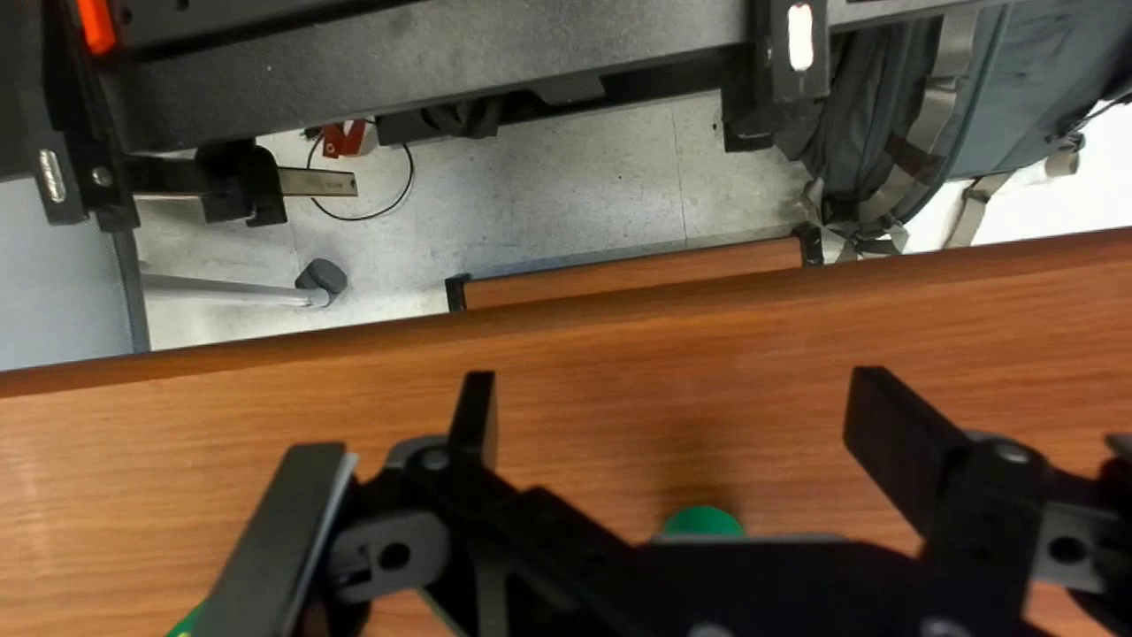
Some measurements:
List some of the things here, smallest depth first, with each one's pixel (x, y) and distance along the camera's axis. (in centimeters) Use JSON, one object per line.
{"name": "green round object", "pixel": [697, 520], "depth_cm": 22.0}
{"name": "gray backpack", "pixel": [988, 94], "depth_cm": 68.0}
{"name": "red clamp", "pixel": [338, 142], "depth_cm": 96.4}

